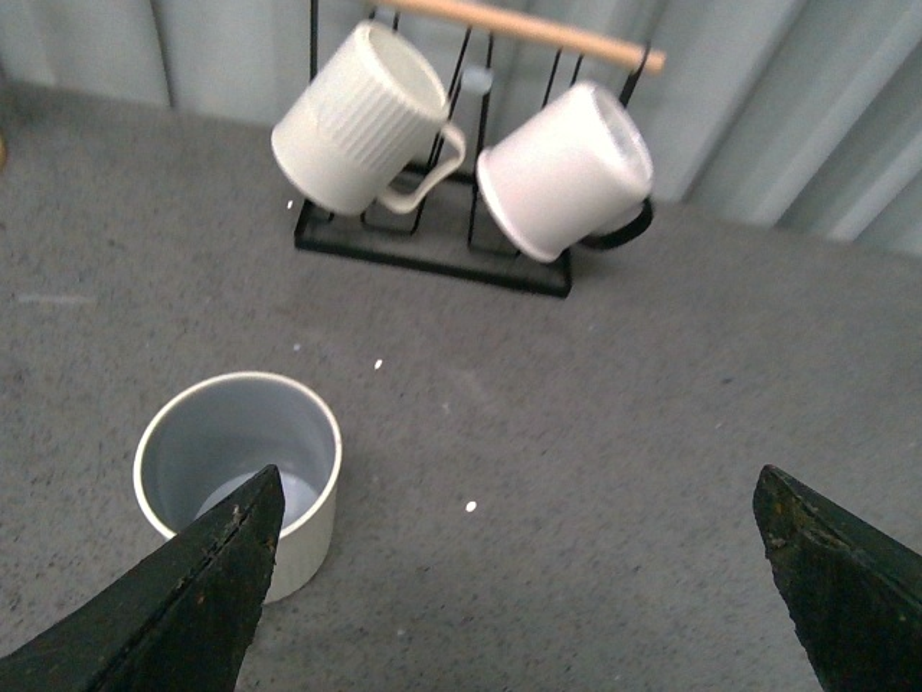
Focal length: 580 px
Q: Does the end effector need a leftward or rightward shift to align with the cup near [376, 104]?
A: Left.
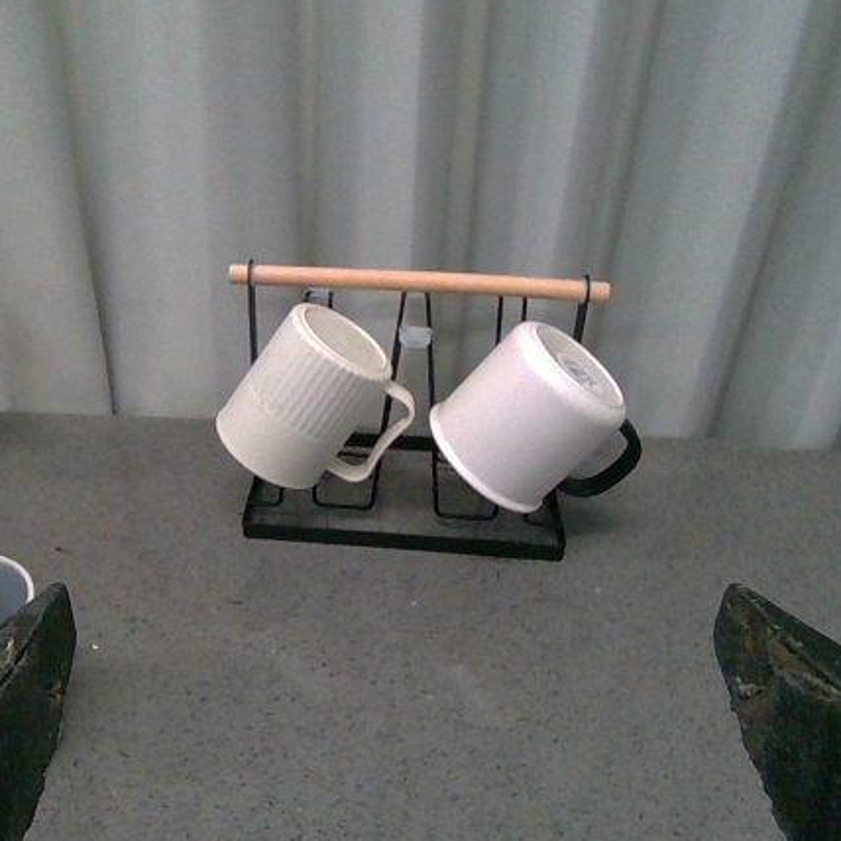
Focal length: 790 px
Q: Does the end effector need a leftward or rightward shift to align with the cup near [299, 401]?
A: Left.
